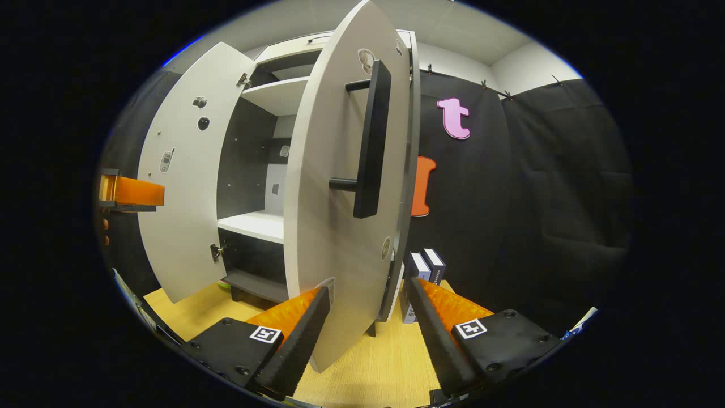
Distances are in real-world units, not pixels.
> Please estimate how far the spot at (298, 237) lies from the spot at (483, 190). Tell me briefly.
About 36.8 inches.
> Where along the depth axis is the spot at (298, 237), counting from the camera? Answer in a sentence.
It's about 5.0 inches away.
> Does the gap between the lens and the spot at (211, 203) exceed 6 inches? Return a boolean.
true
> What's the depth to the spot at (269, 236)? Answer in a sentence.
It's 15.3 inches away.
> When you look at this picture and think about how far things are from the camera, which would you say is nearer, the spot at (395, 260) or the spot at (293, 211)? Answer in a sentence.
The closer one is the spot at (293, 211).
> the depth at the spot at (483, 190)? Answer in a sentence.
Its depth is about 30.6 inches.
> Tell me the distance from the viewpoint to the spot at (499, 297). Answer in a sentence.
The spot at (499, 297) sits about 26.9 inches away.
